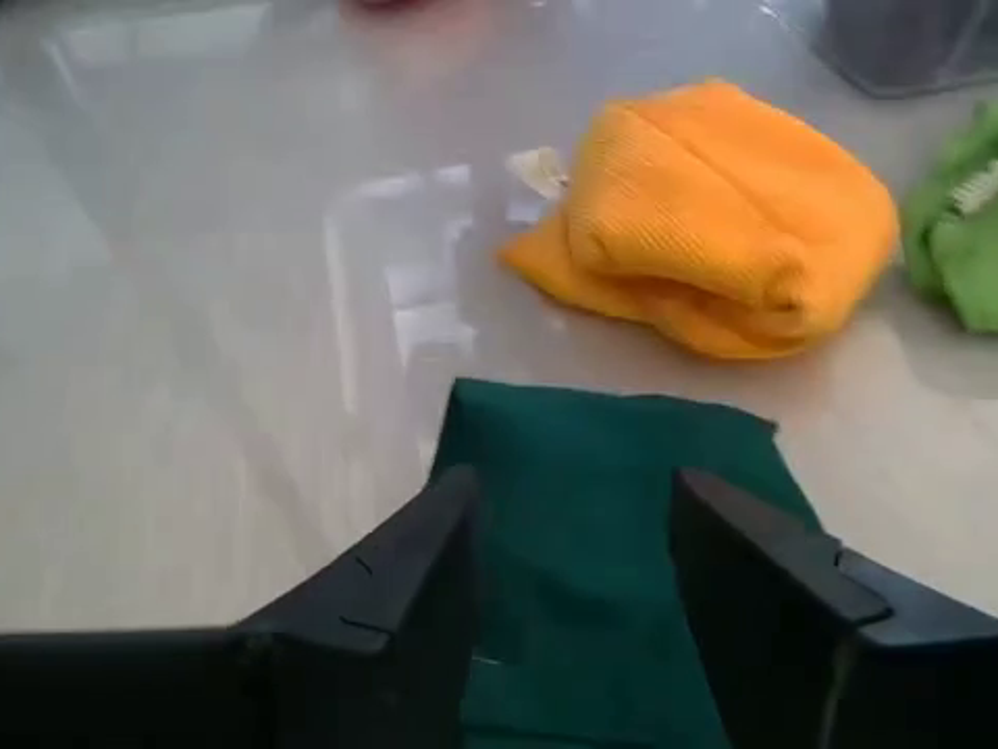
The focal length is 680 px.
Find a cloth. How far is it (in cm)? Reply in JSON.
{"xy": [716, 238], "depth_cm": 21.6}
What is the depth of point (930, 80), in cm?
34.5
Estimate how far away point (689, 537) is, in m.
0.095
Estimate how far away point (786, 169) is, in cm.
23.4
